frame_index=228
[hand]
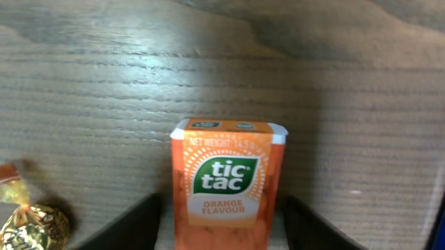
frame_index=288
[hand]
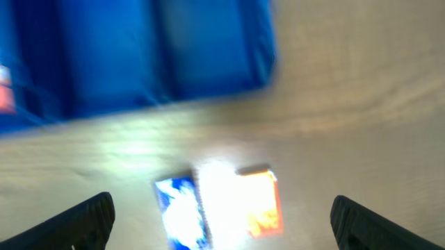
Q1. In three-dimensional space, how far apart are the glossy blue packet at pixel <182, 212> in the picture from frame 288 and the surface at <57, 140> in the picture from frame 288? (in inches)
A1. It's about 6.1in.

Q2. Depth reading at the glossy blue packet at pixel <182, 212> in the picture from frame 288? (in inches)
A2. About 9.9in from the camera.

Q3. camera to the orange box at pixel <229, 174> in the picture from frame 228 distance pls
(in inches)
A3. The camera is 2.9in from the orange box at pixel <229, 174> in the picture from frame 228.

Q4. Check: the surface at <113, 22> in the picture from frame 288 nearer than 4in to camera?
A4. No

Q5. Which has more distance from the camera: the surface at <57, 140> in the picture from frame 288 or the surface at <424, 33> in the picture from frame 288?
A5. The surface at <424, 33> in the picture from frame 288 is further.

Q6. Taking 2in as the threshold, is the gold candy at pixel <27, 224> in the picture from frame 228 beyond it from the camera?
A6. Yes

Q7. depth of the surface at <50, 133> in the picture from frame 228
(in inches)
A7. It's roughly 3.3in from the lens.

